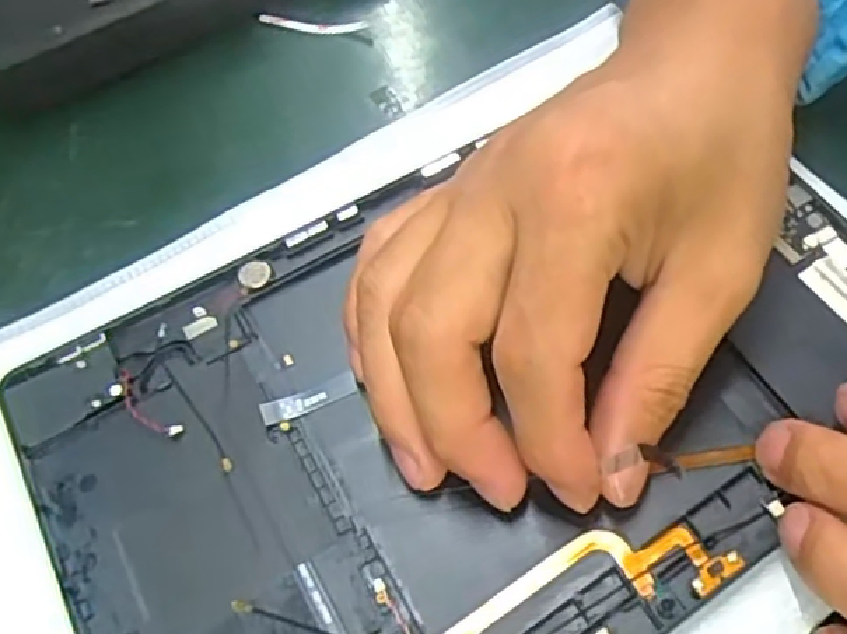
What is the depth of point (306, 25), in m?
0.319
